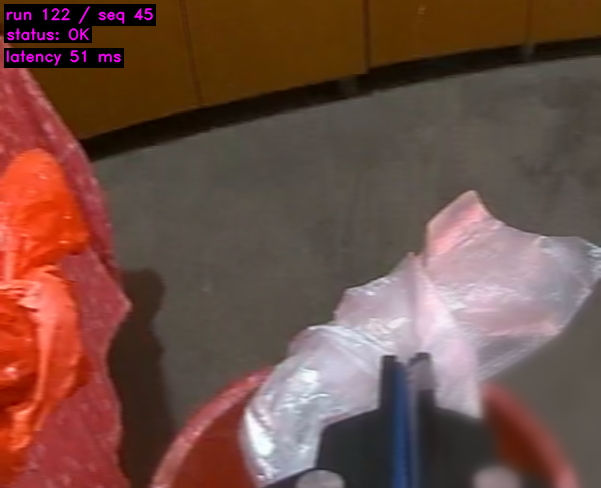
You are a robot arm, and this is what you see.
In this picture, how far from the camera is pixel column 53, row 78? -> Approx. 1068 millimeters.
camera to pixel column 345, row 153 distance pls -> Approx. 1114 millimeters.
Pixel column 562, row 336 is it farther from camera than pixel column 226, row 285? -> Nope.
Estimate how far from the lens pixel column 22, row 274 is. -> Approx. 167 millimeters.
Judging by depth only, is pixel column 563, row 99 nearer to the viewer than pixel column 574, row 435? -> Nope.
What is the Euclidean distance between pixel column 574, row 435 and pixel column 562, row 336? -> Approx. 157 millimeters.
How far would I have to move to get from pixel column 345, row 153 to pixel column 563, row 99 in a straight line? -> Approx. 536 millimeters.
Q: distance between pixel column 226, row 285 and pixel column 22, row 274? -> Approx. 721 millimeters.
